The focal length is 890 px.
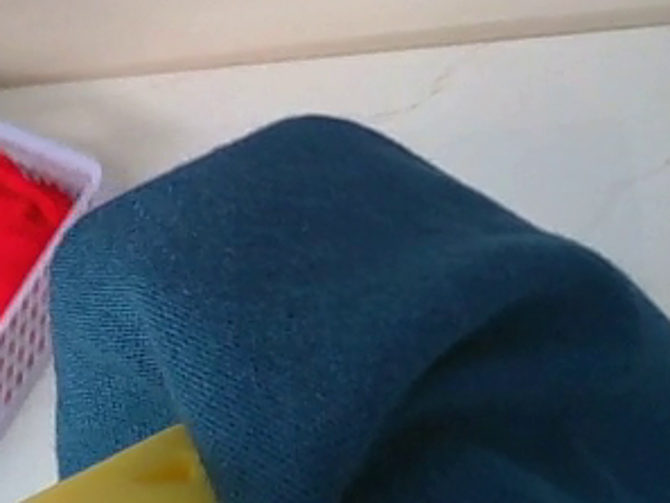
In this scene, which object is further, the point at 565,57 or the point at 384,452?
the point at 565,57

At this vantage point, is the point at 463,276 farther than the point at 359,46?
No

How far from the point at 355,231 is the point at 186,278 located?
1.7 cm

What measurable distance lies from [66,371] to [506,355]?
0.04 m

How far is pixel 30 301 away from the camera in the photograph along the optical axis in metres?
0.65

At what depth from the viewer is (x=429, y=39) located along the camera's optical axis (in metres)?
0.71

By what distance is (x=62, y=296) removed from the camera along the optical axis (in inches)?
3.46

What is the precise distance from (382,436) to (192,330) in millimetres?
18

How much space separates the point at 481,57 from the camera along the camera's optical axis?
67.9 centimetres

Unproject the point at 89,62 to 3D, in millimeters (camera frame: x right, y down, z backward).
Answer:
(-236, -181, -823)

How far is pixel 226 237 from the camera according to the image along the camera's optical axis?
0.08m

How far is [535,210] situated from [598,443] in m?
0.51

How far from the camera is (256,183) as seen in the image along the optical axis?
0.09m

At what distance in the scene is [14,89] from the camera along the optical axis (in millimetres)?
871

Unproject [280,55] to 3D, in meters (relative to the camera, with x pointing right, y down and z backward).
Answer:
(-0.047, -0.171, -0.759)

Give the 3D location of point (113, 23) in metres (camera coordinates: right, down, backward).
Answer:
(-0.197, -0.203, -0.763)

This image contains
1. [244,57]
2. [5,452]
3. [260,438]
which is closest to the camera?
[260,438]

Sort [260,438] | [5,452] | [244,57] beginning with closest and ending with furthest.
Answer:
[260,438] → [5,452] → [244,57]

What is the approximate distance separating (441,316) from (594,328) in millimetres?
28

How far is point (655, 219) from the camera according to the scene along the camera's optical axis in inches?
22.38

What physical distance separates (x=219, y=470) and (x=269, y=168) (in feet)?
0.10

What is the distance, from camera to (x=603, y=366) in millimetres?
100
